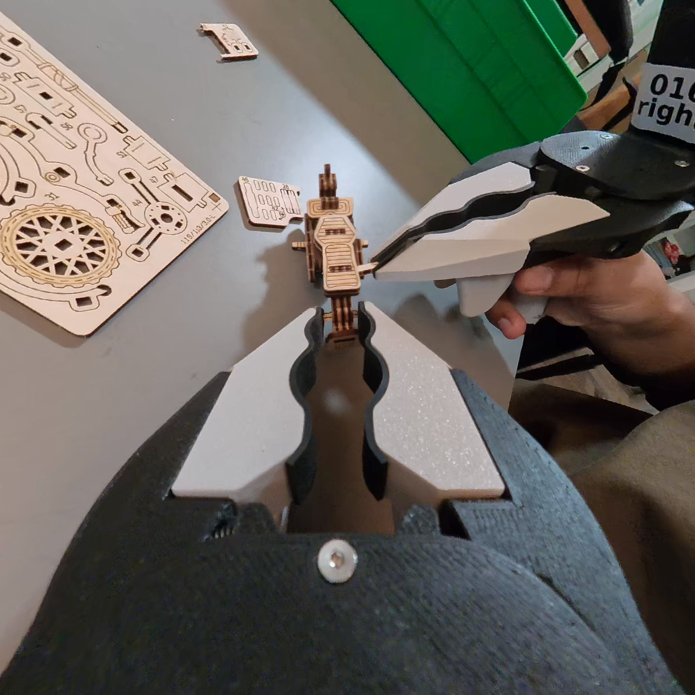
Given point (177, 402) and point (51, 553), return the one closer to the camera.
point (51, 553)

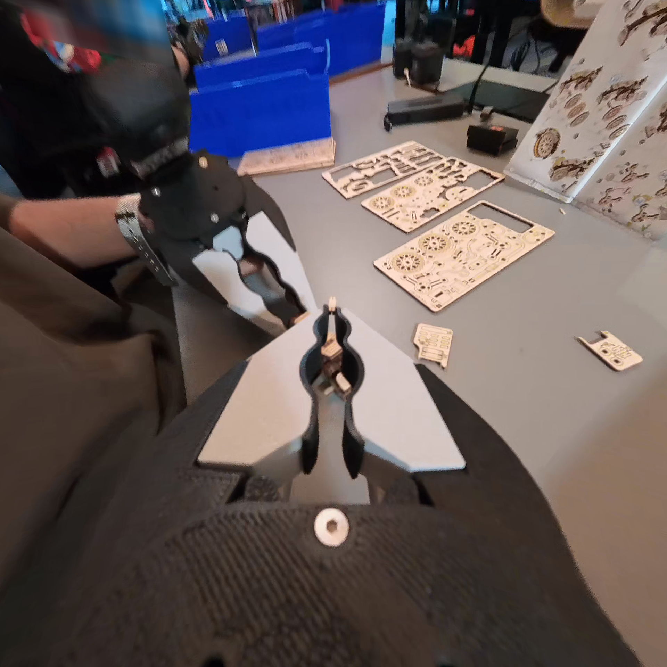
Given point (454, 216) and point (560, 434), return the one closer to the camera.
point (560, 434)

